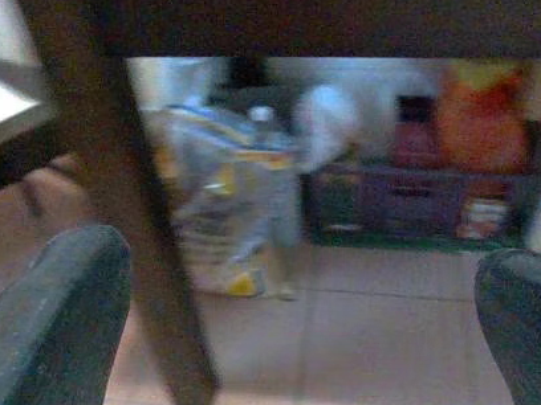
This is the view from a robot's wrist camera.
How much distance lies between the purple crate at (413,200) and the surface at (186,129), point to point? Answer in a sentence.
Between the purple crate at (413,200) and the surface at (186,129), the distance is 440 millimeters.
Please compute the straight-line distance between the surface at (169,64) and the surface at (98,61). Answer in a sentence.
As the crow flies, the surface at (169,64) to the surface at (98,61) is 548 millimeters.
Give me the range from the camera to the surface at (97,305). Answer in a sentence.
The z-distance from the camera to the surface at (97,305) is 83 millimeters.
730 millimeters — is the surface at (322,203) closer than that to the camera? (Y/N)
N.
